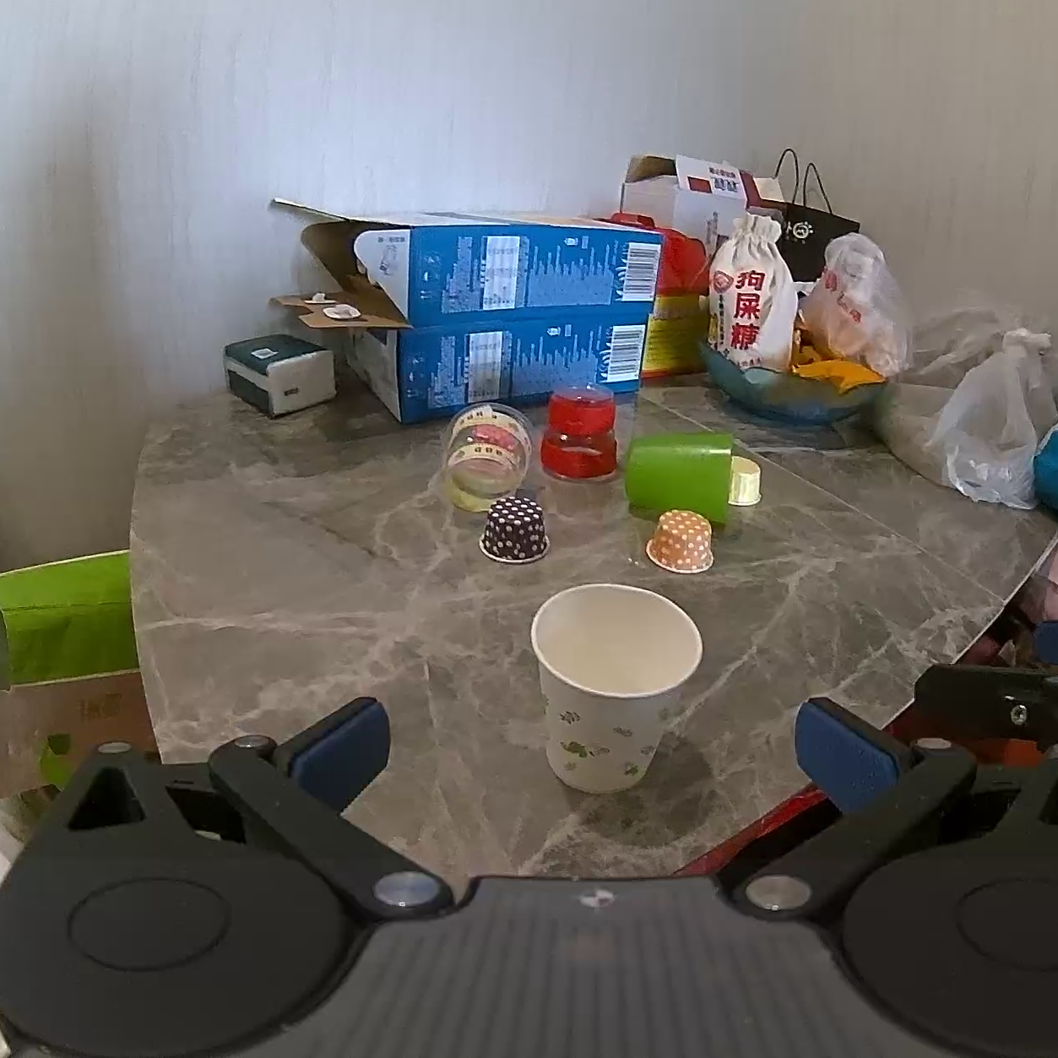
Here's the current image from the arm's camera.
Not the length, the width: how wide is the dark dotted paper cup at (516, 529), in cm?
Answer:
~4.3 centimeters
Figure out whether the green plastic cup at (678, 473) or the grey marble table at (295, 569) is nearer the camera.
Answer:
the grey marble table
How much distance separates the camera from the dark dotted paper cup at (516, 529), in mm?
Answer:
~428 millimeters
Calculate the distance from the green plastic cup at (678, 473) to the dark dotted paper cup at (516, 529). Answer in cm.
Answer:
~13.5 centimeters
